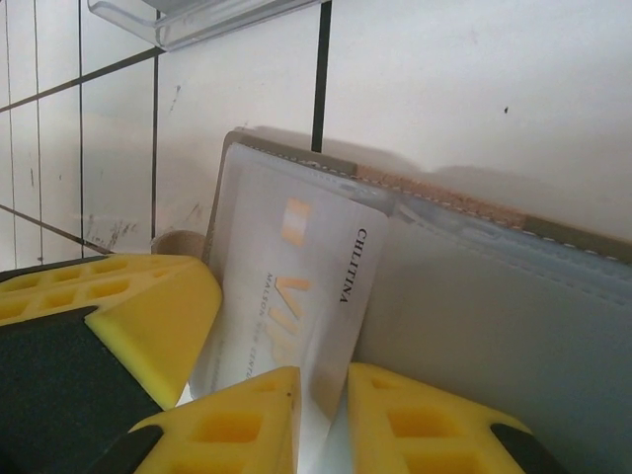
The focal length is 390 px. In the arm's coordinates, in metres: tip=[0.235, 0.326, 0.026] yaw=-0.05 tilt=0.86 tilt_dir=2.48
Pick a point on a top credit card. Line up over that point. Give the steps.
Top credit card: at (296, 267)
Spot straight below the gripper: (333, 381)
Error right in the picture ~ -0.011 m
Error up in the picture ~ 0.027 m
Picture right, in the arm's axes = (cos(yaw), sin(yaw)) = (cos(-0.05), sin(-0.05)) = (0.999, -0.050)
Picture up, in the arm's axes = (-sin(yaw), cos(yaw)) = (0.050, 0.999)
Move = error right * picture right + error up * picture up = -0.011 * (0.999, -0.050) + 0.027 * (0.050, 0.999) = (-0.010, 0.028) m
Goal = tip + move = (0.235, 0.326) + (-0.010, 0.028) = (0.225, 0.354) m
Length of the move = sqrt((-0.010)**2 + 0.028**2) = 0.030 m
Already lined up (within 0.02 m)? 0.030 >= 0.02, so no
